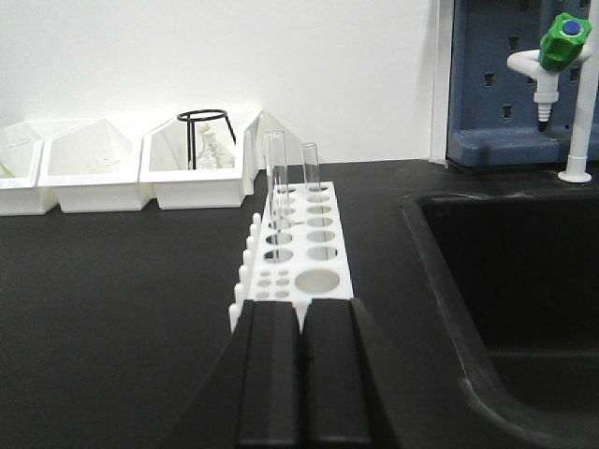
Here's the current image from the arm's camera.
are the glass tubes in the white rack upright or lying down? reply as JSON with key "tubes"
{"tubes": "upright"}
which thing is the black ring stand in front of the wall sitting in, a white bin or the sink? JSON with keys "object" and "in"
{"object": "black ring stand", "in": "white bin"}
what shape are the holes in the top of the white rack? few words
round
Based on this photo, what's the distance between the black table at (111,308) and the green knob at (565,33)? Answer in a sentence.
In the real scene, the black table at (111,308) and the green knob at (565,33) are separated by 53.2 cm, point to point.
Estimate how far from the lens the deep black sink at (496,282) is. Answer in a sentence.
Relative to the camera, the deep black sink at (496,282) sits at a depth of 71.2 cm.
